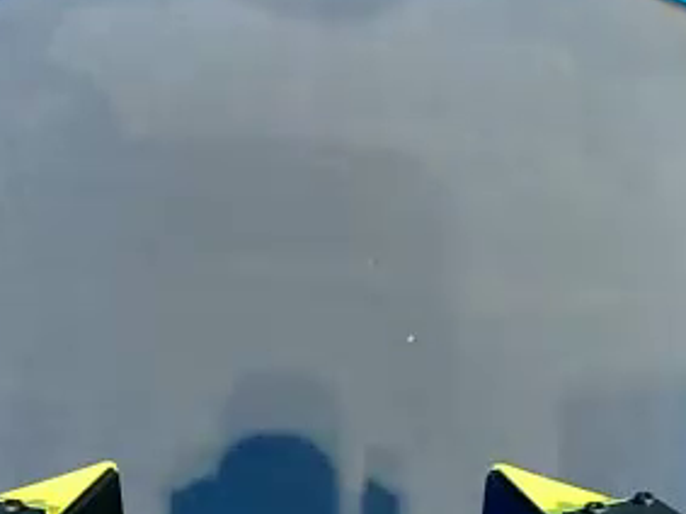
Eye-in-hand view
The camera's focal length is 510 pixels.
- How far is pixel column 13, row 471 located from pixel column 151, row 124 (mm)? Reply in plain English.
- Straight-line distance, pixel column 13, row 471 to pixel column 151, row 124: 243 millimetres.
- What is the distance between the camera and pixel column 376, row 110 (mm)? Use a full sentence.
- Pixel column 376, row 110 has a depth from the camera of 337 millimetres.
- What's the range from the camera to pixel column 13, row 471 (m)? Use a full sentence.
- Looking through the camera, pixel column 13, row 471 is about 0.241 metres away.
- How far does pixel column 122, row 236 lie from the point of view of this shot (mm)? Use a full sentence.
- Measured from the camera, pixel column 122, row 236 is 293 millimetres away.
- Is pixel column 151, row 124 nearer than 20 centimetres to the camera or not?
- no
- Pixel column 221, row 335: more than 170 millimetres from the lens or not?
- yes
